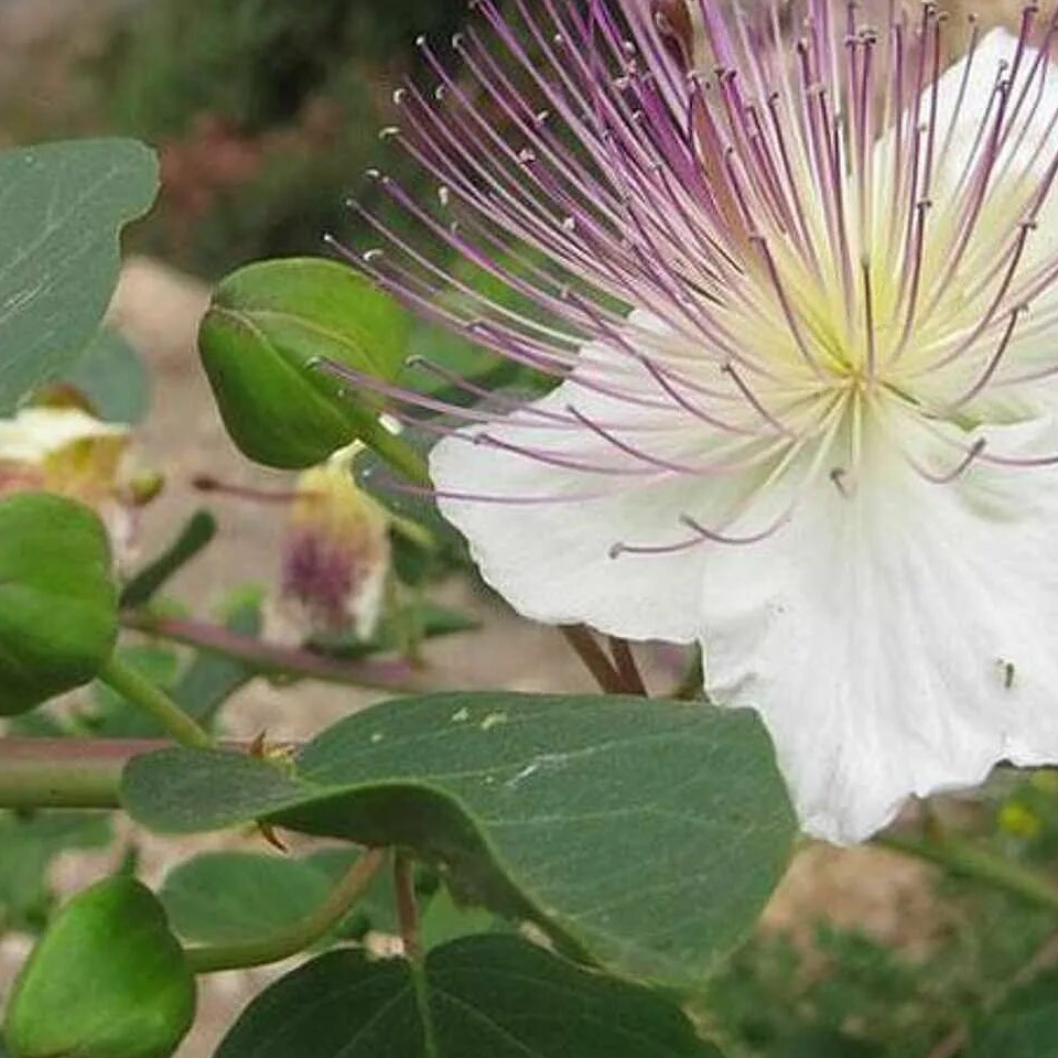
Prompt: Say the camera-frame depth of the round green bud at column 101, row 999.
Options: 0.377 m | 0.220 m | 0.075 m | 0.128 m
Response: 0.220 m

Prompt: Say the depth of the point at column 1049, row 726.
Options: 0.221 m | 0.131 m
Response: 0.221 m

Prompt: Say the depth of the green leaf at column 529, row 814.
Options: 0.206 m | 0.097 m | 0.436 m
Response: 0.206 m

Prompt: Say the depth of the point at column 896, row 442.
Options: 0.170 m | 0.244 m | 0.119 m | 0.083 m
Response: 0.244 m

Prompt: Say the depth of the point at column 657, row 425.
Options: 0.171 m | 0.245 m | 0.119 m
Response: 0.245 m

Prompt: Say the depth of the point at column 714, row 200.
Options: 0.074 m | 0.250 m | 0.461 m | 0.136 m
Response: 0.250 m

